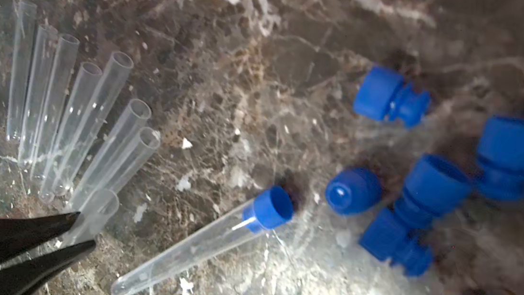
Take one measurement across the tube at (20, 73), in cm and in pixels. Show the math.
Real size ≈ 14.3 cm
Edge pixels: (14, 139), (27, 2)
Size in pixels = √((27 − 14)² + (139 − 2)²) = 138 px
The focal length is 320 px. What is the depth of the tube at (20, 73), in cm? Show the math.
Depth = focal length × real size / size in pixels = 320 × 14.3 / 138 = 33.2 cm
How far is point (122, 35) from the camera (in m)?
0.225
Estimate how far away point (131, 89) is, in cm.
22.2
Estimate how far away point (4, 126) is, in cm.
41.8
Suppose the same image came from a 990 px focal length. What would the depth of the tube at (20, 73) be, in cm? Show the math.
Depth = focal length × real size / size in pixels = 990 × 14.3 / 138 = 102.6 cm
